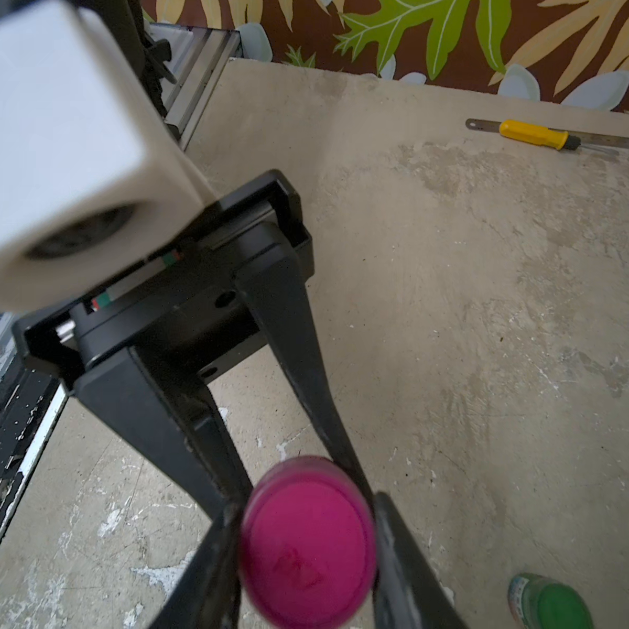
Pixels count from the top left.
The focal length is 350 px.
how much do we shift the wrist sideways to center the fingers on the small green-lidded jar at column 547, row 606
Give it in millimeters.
147 mm right
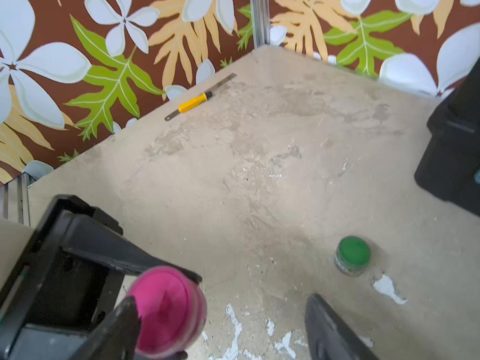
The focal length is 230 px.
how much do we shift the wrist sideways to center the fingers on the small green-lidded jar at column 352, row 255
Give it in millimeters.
144 mm right
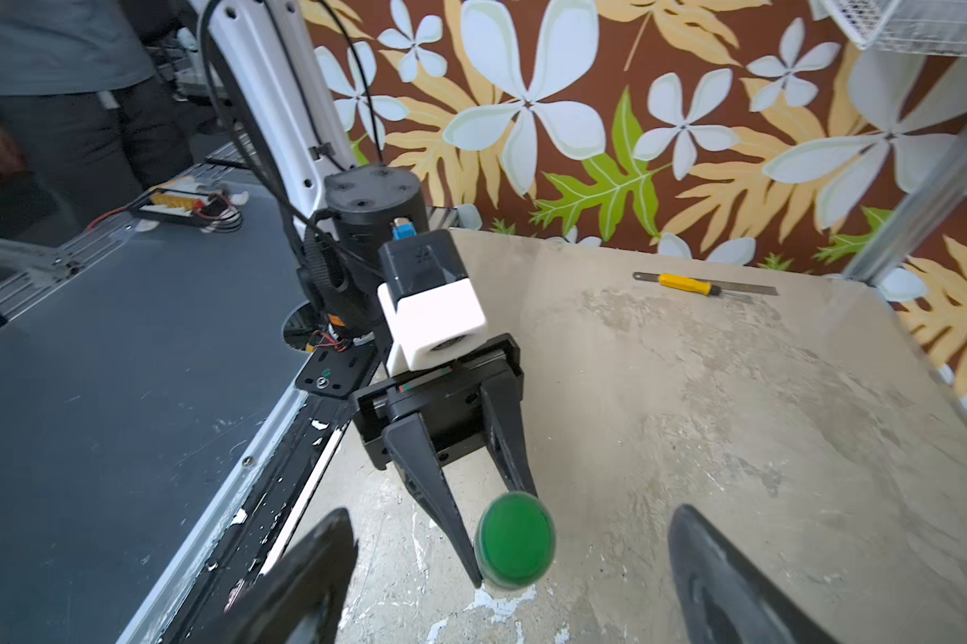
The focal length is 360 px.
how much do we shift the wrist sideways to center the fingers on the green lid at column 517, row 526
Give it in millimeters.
2 mm right
